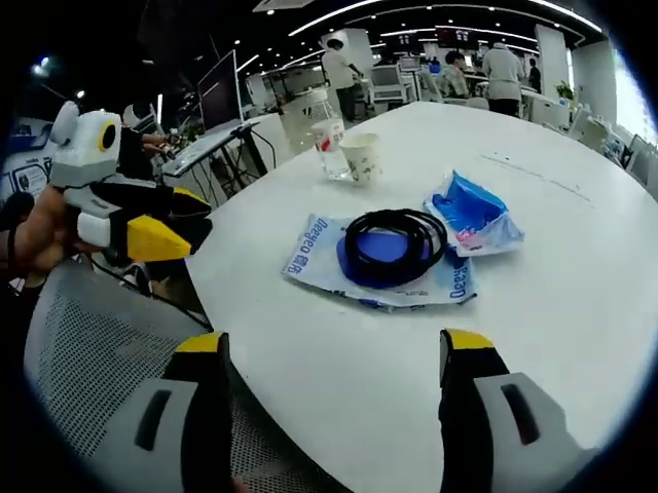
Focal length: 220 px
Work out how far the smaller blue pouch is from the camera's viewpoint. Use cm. The estimated depth of the smaller blue pouch from the camera is 22.6 cm.
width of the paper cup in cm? Width-wise, the paper cup comes in at 4.7 cm.
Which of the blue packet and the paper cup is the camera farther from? Out of the blue packet and the paper cup, the one further from the camera is the paper cup.
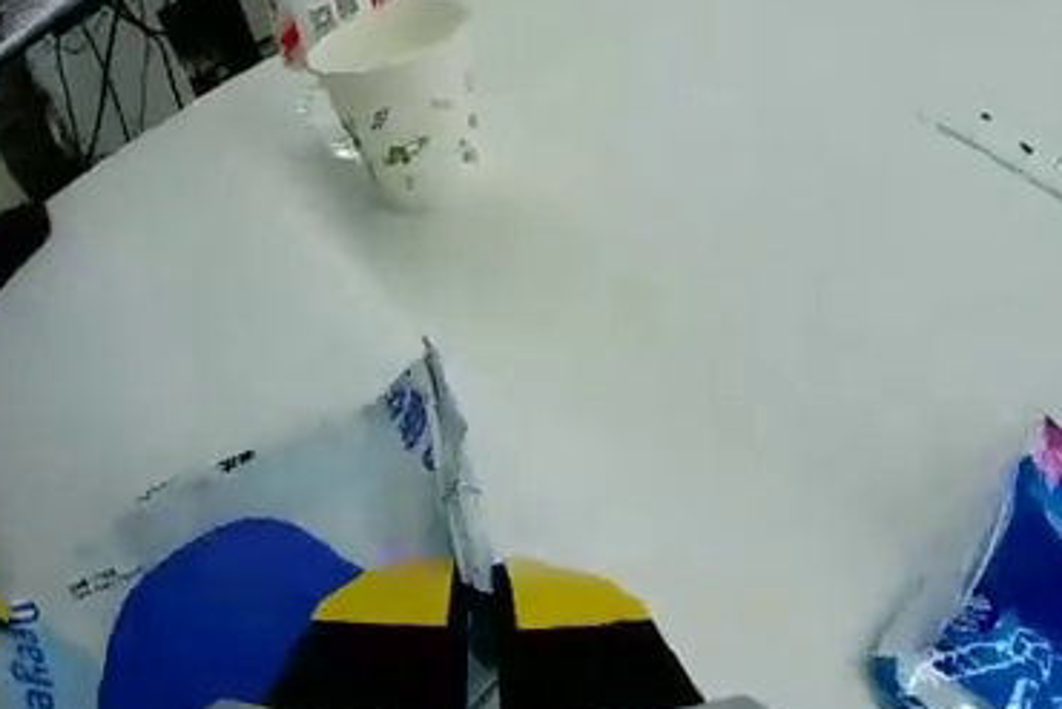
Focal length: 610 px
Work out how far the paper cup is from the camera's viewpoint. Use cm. The estimated depth of the paper cup from the camera is 22.7 cm.
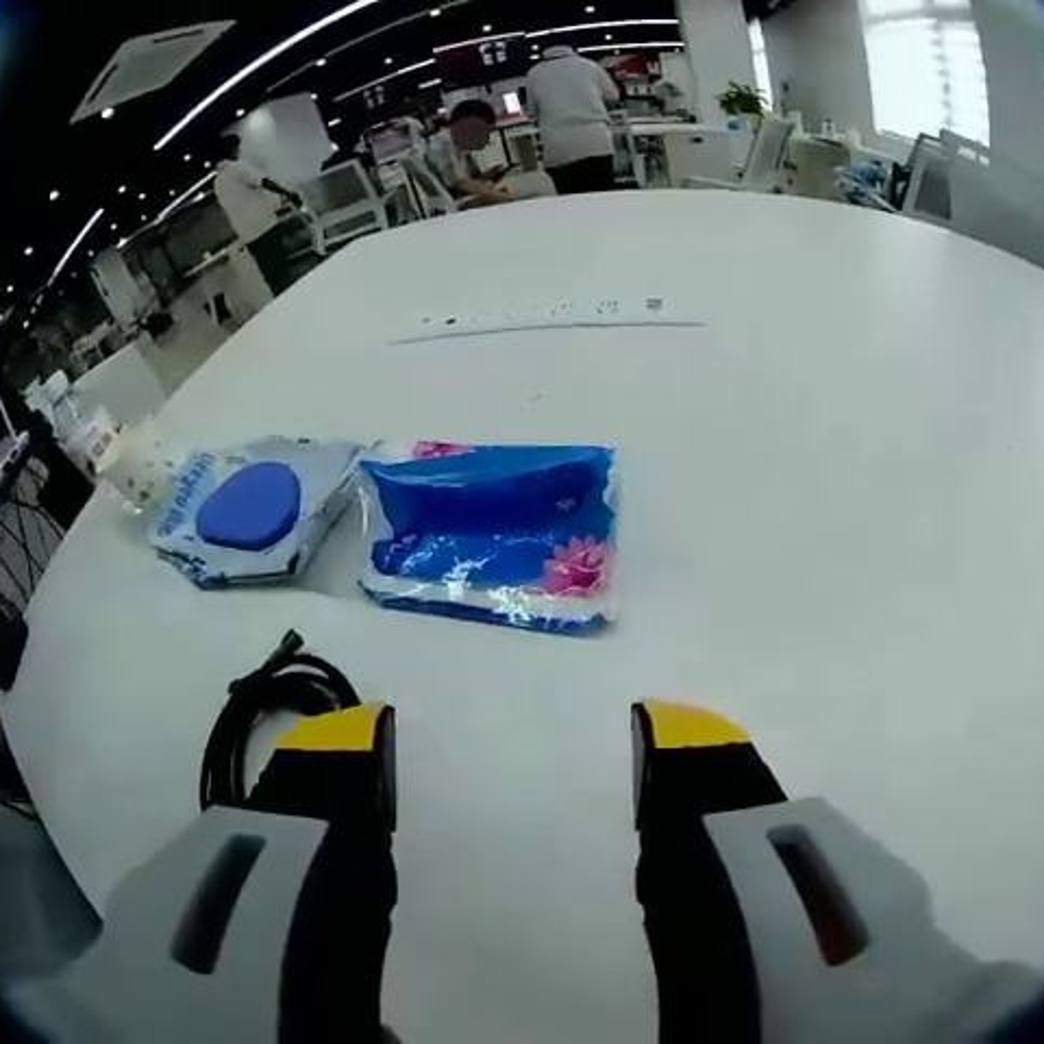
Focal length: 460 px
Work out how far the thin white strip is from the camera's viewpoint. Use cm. The estimated depth of the thin white strip from the camera is 37.2 cm.
